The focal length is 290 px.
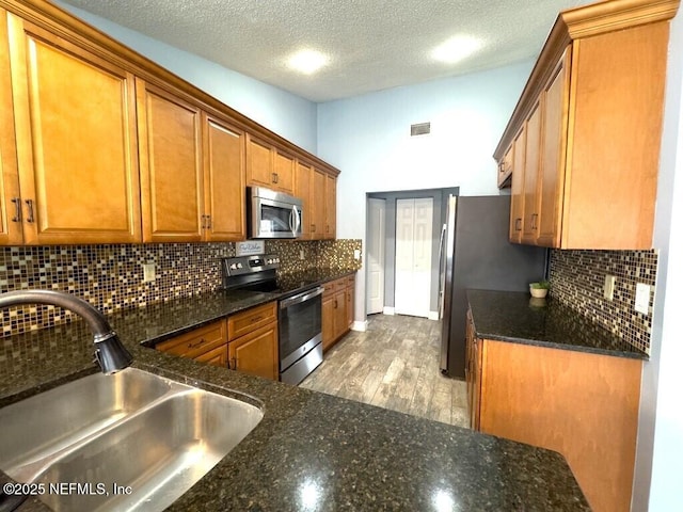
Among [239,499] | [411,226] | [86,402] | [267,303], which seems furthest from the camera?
[411,226]

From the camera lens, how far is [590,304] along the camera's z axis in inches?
66.7

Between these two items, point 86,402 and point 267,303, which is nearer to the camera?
point 86,402

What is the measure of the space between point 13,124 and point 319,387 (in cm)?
252

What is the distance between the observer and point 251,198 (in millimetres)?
2443

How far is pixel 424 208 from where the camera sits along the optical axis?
457cm

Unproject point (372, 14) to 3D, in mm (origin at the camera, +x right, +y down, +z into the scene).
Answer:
(248, -1908, 2271)

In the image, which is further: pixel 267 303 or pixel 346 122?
pixel 346 122

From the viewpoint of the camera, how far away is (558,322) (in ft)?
5.39

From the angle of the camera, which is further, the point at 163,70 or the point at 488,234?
the point at 488,234

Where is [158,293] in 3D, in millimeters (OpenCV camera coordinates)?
(-1300, 269, 2045)

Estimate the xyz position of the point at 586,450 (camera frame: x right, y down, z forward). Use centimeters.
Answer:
(110, 87, 129)

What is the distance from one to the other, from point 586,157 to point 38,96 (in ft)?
7.75

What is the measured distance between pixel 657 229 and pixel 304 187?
2868mm

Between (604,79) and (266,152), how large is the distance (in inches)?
92.3

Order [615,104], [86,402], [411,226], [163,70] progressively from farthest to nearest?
[411,226], [163,70], [615,104], [86,402]

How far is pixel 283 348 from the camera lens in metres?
2.44

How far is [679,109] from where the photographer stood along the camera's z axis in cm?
105

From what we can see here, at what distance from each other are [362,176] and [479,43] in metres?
1.89

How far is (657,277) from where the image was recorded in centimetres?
114

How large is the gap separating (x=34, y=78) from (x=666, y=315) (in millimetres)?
2690

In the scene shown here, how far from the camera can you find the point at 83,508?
0.74 metres

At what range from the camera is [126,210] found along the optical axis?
5.12ft
